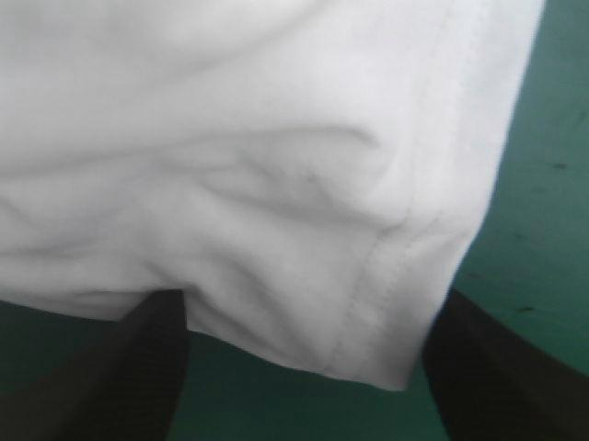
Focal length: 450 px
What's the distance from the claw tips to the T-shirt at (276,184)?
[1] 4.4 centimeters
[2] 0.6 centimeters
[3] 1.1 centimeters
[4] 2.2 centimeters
1
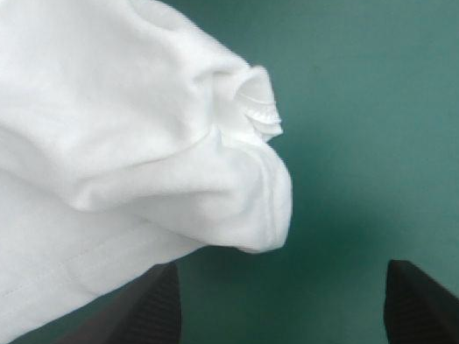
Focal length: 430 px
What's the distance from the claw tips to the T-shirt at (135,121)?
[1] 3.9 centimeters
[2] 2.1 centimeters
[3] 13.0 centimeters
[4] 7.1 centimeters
4
